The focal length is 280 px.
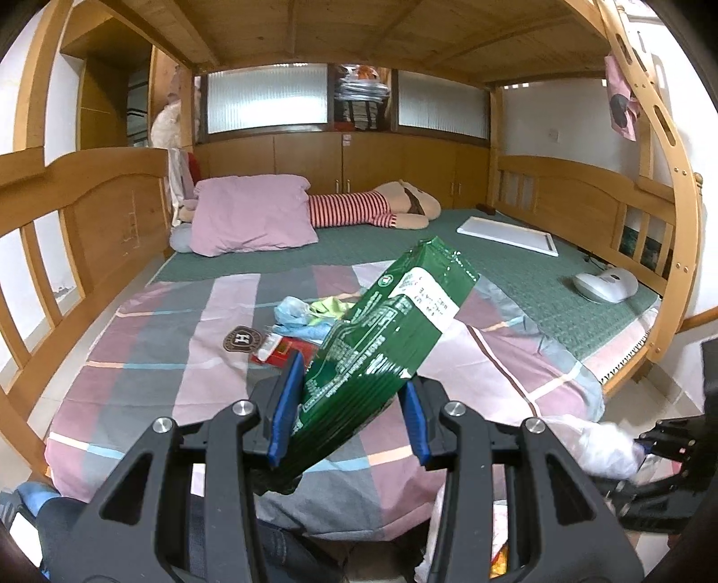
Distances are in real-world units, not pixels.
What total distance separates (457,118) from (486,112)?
0.283m

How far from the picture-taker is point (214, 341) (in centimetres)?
49.6

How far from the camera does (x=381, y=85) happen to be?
4.864 ft

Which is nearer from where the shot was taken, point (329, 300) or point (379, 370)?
point (379, 370)

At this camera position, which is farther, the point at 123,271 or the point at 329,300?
the point at 123,271

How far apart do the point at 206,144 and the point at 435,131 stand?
1.397 m

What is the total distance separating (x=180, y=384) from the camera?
0.384m

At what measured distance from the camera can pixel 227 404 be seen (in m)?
0.360

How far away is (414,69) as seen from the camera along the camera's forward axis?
1230mm

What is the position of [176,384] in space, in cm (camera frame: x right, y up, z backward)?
(-29.2, -16.5, -38.2)

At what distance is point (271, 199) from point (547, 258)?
3.880 ft

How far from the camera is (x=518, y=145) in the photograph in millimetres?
1388

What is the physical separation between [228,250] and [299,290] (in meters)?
0.423

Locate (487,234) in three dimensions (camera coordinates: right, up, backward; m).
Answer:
(0.648, 0.246, -1.150)

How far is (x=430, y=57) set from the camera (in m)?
1.074

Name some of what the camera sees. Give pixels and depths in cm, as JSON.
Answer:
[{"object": "bed", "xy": [134, 381], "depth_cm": 36.8}, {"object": "green packet", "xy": [382, 345], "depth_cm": 10.0}]

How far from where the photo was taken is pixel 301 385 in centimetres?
10.9

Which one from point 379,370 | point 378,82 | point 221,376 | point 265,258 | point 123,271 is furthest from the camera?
point 378,82
